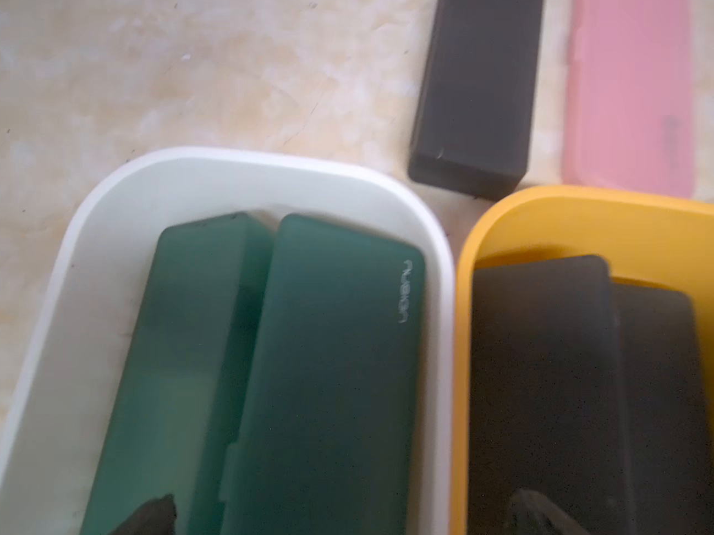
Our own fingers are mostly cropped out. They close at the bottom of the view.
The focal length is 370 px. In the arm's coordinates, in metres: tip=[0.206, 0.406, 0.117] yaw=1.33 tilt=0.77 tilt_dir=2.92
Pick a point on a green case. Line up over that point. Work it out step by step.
Green case: pixel (315, 480)
Where the gripper would land: (353, 504)
Error right in the picture ~ -0.015 m
Error up in the picture ~ 0.008 m
Picture right, in the arm's axes = (cos(yaw), sin(yaw)) = (cos(1.33), sin(1.33)) = (0.238, 0.971)
Picture up, in the arm's axes = (-sin(yaw), cos(yaw)) = (-0.971, 0.238)
Move = error right * picture right + error up * picture up = -0.015 * (0.238, 0.971) + 0.008 * (-0.971, 0.238) = (-0.011, -0.013) m
Goal = tip + move = (0.206, 0.406) + (-0.011, -0.013) = (0.195, 0.393) m
Distance to move = sqrt((-0.011)**2 + (-0.013)**2) = 0.017 m
Lined up already (within 0.02 m)? 0.017 < 0.02, so yes
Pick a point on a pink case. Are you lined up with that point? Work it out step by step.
Pink case: pixel (630, 132)
Where the gripper would land: (353, 504)
Error right in the picture ~ 0.180 m
Error up in the picture ~ 0.201 m
Picture right, in the arm's axes = (cos(yaw), sin(yaw)) = (cos(1.33), sin(1.33)) = (0.238, 0.971)
Picture up, in the arm's axes = (-sin(yaw), cos(yaw)) = (-0.971, 0.238)
Move = error right * picture right + error up * picture up = 0.180 * (0.238, 0.971) + 0.201 * (-0.971, 0.238) = (-0.152, 0.223) m
Goal = tip + move = (0.206, 0.406) + (-0.152, 0.223) = (0.054, 0.629) m
Distance to move = sqrt((-0.152)**2 + 0.223**2) = 0.270 m
Lined up (within 0.02 m)? 0.270 >= 0.02, so no
